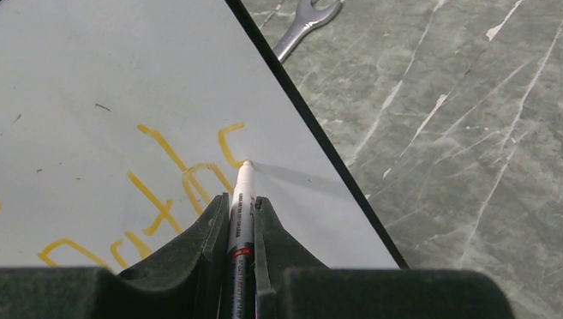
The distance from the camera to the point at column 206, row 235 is ten centimetres.
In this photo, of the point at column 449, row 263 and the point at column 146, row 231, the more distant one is the point at column 449, row 263.
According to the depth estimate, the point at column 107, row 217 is nineteen centimetres from the camera.
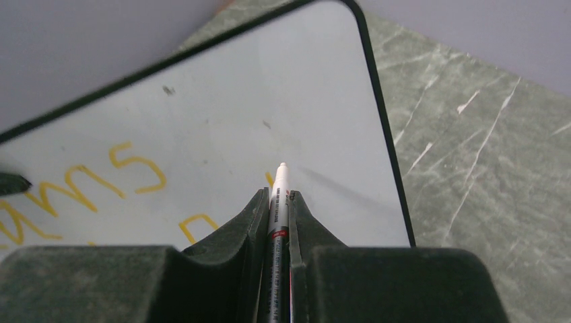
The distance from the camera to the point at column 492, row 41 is forty centimetres.
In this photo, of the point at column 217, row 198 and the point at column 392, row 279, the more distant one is the point at column 217, row 198.
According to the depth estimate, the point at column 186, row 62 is seventeen centimetres from the camera.
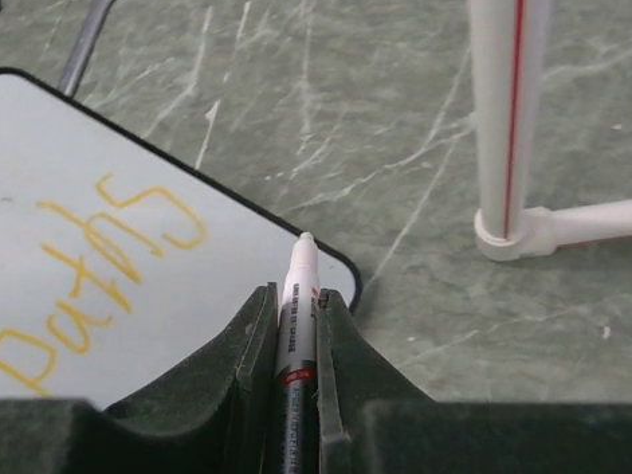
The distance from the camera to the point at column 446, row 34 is forty-nine centimetres.
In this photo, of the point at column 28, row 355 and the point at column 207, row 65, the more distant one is the point at column 207, row 65.
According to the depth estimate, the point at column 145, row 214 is thirty-nine centimetres from the camera.
